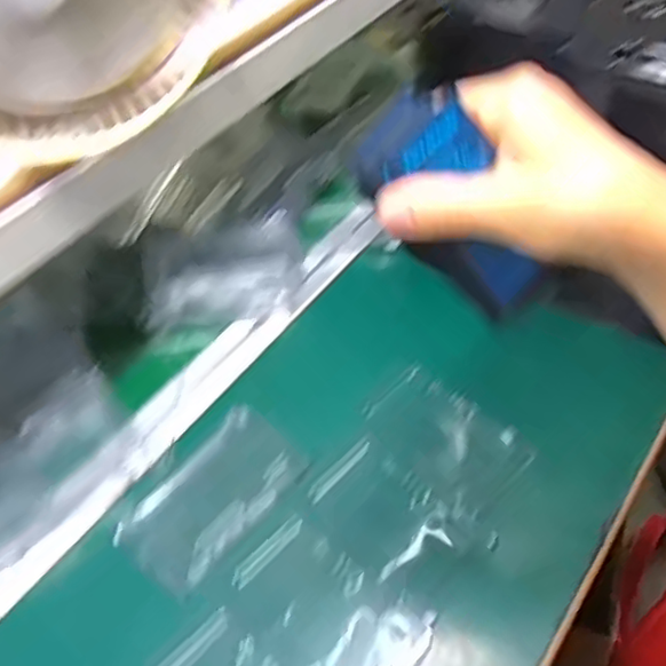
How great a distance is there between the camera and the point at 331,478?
19.88 inches

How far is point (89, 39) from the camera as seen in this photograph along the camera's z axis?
379 mm

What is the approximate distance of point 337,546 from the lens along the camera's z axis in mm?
470

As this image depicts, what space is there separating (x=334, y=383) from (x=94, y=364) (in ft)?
0.619

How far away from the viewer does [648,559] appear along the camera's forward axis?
43.78 inches

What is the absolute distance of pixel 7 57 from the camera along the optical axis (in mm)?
360

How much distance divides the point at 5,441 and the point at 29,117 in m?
0.237

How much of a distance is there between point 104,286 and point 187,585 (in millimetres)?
260

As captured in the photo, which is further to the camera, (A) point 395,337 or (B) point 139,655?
(A) point 395,337

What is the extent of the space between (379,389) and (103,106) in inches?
11.00

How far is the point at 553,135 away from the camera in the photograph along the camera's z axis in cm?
30.2

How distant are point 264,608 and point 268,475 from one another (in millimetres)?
94

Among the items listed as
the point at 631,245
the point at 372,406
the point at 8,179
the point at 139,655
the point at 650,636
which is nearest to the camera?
the point at 631,245

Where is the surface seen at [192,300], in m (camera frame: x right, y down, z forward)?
(-0.118, -0.028, 0.595)

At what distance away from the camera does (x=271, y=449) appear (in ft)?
1.710

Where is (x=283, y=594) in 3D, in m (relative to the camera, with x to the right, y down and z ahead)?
(-0.032, 0.168, 0.452)

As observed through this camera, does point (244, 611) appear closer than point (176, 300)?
Yes

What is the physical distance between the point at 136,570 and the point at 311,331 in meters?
0.222

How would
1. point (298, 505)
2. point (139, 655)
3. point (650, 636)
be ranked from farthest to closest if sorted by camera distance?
1. point (650, 636)
2. point (298, 505)
3. point (139, 655)

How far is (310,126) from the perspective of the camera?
791 mm

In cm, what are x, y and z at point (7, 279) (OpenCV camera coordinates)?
(-20.5, -3.4, 44.5)

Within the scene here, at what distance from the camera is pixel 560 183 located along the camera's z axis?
0.299 metres

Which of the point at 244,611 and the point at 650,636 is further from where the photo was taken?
the point at 650,636
